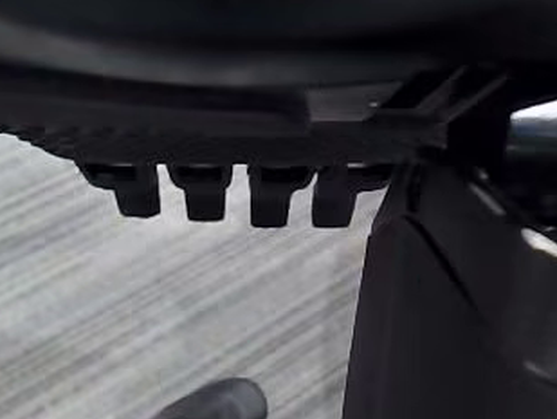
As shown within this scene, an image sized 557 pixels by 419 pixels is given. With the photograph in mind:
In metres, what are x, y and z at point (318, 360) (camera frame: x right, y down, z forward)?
(0.044, 0.170, 0.596)

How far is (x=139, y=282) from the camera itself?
0.586 metres

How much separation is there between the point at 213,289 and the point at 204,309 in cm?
2.5

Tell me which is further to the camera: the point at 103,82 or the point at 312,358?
the point at 312,358

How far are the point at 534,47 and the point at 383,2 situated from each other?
0.60 inches

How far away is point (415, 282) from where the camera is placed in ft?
0.190

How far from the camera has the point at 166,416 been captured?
0.506 metres

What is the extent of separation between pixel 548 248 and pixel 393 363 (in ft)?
0.075

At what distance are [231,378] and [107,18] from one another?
54.2 cm

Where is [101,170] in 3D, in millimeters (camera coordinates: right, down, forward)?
(-35, -7, 104)

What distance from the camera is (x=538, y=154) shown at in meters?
0.053

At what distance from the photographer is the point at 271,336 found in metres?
0.594

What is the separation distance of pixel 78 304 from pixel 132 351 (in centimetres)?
7.9

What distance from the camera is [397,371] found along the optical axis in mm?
60

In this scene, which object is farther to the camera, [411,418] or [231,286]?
[231,286]

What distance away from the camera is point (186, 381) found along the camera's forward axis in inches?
22.05

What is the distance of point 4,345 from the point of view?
53.7cm

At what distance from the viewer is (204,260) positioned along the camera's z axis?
0.608 metres

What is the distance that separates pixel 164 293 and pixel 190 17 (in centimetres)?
56.3

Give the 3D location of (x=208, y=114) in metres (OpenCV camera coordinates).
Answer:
(-0.008, -0.011, 0.061)

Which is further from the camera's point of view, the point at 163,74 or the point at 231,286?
the point at 231,286
